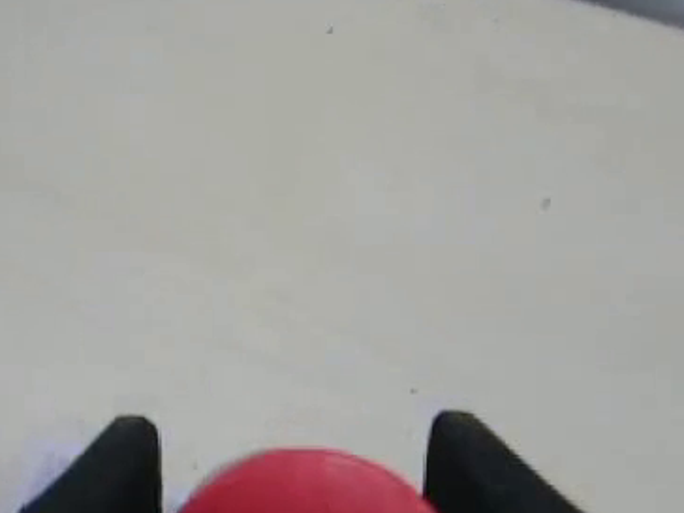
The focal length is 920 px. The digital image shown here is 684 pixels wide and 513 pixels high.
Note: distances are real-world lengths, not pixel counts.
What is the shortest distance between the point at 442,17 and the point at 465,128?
0.154ft

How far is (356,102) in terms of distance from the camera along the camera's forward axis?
32.3 cm

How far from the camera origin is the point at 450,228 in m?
0.308

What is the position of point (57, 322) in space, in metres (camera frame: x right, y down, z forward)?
(-0.086, 0.020, 0.275)

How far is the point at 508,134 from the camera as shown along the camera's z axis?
1.072 feet

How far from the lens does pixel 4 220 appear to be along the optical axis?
28.6 centimetres

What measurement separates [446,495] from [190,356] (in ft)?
0.591

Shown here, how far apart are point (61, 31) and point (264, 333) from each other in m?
0.132

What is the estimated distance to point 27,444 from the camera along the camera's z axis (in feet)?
0.849

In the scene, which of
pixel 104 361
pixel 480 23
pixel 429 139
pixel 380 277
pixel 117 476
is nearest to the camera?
pixel 117 476

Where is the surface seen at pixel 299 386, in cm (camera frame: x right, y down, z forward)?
(-1.3, 3.9, 27.8)

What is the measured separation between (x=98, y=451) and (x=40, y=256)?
0.644 feet

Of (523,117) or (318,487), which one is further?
(523,117)

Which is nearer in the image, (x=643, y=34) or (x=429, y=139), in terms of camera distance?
(x=429, y=139)

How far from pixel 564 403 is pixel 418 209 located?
0.250 ft

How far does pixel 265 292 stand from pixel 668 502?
13.3 centimetres

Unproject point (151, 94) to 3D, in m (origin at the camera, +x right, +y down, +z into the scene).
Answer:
(-0.065, -0.055, 0.313)

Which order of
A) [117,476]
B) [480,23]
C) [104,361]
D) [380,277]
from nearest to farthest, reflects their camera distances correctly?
[117,476] → [104,361] → [380,277] → [480,23]

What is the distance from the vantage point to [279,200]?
0.303m

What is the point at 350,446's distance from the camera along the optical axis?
0.273m

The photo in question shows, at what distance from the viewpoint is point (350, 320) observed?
28.9 cm

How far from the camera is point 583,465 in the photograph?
0.925 feet
